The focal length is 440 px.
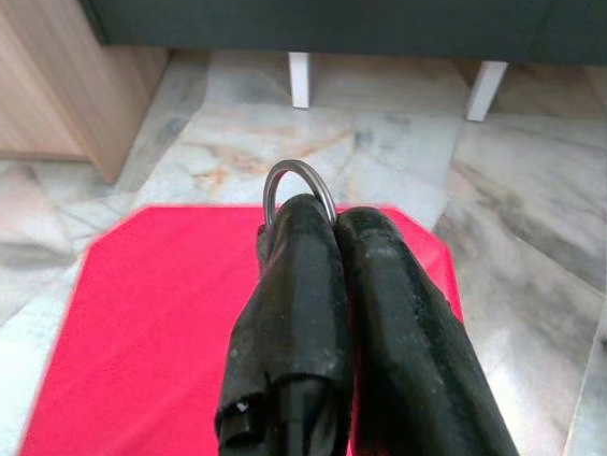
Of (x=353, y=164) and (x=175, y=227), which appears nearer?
(x=175, y=227)

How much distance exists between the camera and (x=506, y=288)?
765mm

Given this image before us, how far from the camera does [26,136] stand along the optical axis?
31.62 inches

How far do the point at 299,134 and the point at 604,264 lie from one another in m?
0.66

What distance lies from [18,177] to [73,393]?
2.761ft

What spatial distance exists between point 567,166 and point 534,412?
0.53 meters

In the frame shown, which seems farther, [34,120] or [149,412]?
[34,120]

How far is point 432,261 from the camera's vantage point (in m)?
0.30

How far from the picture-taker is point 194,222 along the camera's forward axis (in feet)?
1.07

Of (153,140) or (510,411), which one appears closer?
(510,411)

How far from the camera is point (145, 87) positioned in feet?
3.24

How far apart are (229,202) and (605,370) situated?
720 millimetres

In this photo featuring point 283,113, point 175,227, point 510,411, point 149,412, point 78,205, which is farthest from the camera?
point 283,113

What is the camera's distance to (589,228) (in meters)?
0.83

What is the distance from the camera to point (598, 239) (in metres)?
0.81

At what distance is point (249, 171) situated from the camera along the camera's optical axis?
0.92 metres

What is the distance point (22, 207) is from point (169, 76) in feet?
1.51

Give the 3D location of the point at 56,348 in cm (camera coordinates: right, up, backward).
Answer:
(-15.8, -7.7, -27.6)

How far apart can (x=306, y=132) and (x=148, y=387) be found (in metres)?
0.78

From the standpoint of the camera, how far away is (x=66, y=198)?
89.1cm

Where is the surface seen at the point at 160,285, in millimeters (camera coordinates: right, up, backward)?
(-99, -40, -298)

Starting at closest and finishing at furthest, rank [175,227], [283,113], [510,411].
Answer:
1. [175,227]
2. [510,411]
3. [283,113]

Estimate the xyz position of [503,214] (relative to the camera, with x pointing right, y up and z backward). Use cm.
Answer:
(39.5, 2.7, -84.8)
